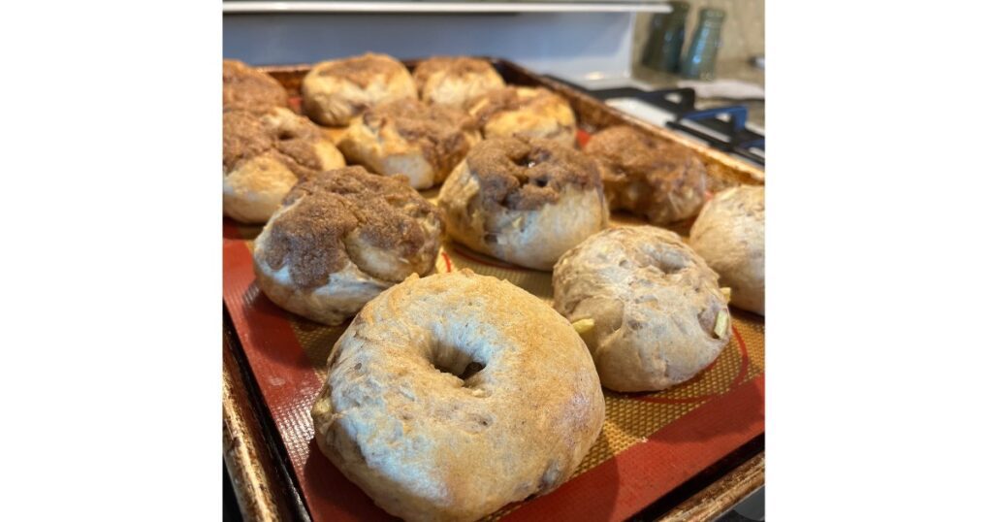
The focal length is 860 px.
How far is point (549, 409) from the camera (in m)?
0.336
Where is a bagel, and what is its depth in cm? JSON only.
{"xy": [344, 243], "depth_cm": 43.0}
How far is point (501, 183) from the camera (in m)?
0.480
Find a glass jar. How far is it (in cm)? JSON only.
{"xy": [703, 46], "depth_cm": 100.1}
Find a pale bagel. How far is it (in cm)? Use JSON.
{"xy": [642, 308], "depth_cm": 40.1}
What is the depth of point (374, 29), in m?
0.795
